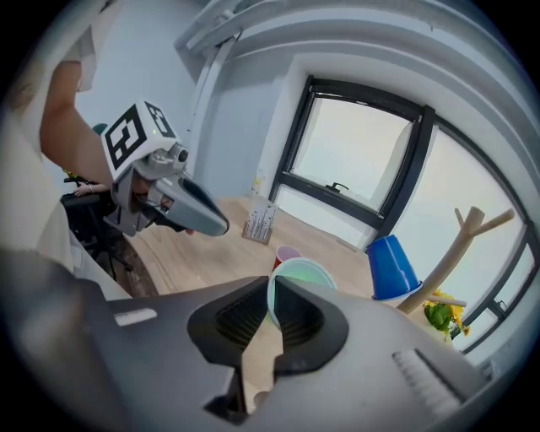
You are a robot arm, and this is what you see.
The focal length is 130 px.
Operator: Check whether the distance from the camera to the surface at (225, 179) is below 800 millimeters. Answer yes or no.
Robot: No.
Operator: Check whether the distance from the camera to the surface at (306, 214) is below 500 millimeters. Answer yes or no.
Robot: No.
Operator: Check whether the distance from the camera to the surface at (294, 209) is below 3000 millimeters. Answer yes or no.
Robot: Yes.
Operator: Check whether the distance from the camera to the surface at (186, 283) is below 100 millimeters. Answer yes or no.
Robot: No.
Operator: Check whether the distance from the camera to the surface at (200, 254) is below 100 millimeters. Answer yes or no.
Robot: No.
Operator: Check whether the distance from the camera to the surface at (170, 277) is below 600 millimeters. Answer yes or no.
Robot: Yes.
